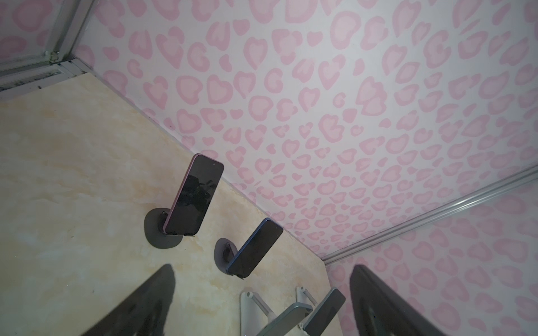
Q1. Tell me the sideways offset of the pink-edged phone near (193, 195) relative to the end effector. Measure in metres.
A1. 0.124 m to the left.

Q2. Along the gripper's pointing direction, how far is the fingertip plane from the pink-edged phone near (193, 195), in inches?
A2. 9.2 in.

